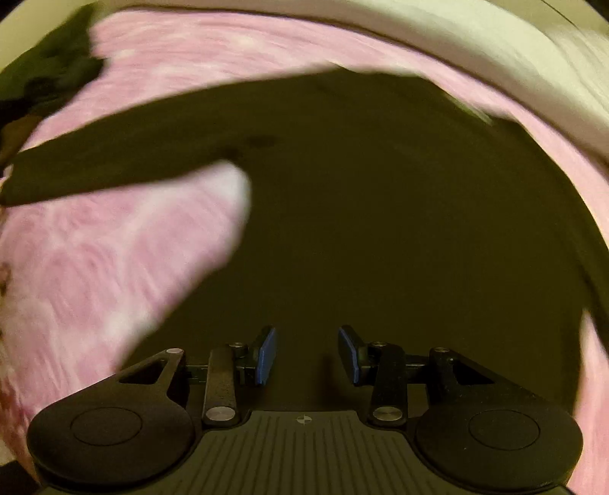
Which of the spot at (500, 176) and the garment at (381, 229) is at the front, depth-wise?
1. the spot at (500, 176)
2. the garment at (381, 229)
2.
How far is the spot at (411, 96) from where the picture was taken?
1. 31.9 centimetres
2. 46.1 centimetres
1.
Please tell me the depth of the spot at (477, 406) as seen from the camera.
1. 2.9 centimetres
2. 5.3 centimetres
2.
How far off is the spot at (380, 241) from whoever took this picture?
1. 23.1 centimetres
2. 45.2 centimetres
1.
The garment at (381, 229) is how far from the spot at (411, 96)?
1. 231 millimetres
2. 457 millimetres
1.
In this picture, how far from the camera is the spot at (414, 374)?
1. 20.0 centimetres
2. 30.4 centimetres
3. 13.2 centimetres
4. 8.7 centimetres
4.
